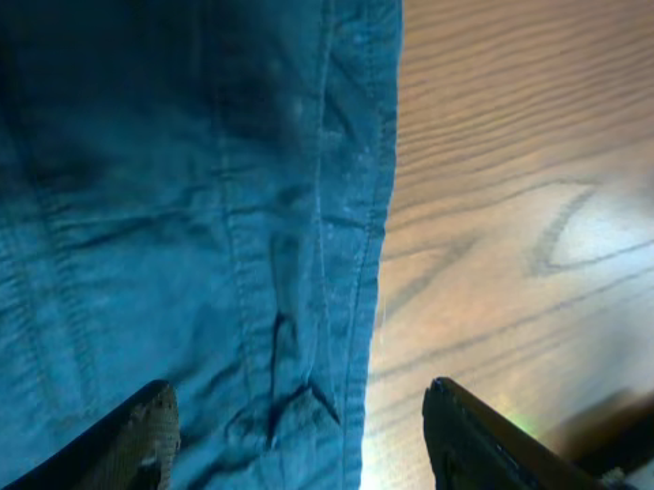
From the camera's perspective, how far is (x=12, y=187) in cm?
14.3

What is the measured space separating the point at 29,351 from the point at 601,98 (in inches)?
11.65

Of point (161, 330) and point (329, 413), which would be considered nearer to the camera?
point (161, 330)

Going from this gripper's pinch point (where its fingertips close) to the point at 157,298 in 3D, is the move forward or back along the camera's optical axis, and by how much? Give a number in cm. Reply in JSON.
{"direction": "forward", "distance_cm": 8.0}

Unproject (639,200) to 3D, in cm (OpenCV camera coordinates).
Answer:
(19.1, -2.7, 28.0)

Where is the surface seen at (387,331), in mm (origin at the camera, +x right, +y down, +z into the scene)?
(31, 44, 229)

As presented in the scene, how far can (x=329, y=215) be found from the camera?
0.20 m

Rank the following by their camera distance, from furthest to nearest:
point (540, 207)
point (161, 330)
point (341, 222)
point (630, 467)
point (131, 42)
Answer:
point (630, 467) > point (540, 207) > point (341, 222) > point (161, 330) > point (131, 42)

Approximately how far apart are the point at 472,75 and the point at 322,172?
0.08 m

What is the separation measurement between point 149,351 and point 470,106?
180mm

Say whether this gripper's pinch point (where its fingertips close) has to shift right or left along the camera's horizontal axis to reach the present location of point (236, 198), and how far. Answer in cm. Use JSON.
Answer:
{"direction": "left", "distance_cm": 3.0}

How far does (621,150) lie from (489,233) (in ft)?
0.32

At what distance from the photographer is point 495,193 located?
231mm

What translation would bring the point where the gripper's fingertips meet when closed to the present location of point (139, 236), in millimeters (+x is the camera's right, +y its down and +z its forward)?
(-65, -37, 70)

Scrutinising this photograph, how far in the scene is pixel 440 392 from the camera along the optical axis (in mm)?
89

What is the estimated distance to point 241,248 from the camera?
0.18m

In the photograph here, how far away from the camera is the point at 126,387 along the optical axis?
17.8 centimetres

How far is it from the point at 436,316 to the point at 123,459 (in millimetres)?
194

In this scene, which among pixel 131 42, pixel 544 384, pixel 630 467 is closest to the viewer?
pixel 131 42

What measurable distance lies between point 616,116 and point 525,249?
88 millimetres

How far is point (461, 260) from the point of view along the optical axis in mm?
235

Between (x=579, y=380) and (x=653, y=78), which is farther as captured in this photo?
(x=579, y=380)

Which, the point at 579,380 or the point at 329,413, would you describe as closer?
the point at 329,413

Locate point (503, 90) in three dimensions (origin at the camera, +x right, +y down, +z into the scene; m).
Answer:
(0.084, -0.074, 0.215)

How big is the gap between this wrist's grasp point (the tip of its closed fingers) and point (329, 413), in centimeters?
14.3

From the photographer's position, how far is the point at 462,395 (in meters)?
0.09

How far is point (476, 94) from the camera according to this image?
20.9cm
